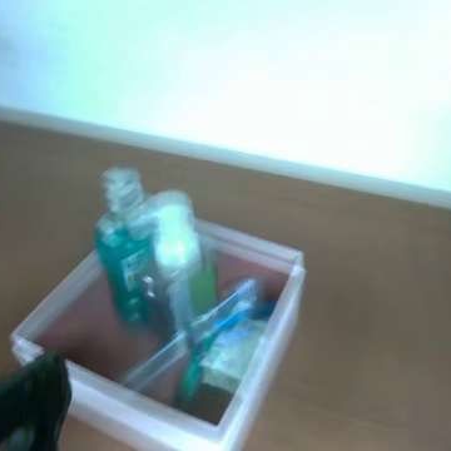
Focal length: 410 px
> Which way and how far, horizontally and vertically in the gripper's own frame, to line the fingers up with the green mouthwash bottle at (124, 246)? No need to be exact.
Left by 5 inches and down by 4 inches.
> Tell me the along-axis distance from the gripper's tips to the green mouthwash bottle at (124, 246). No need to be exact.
Approx. 11 inches.
